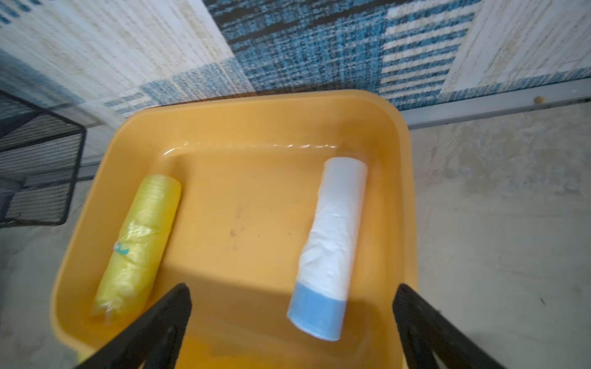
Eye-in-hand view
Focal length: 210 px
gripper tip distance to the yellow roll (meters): 0.237
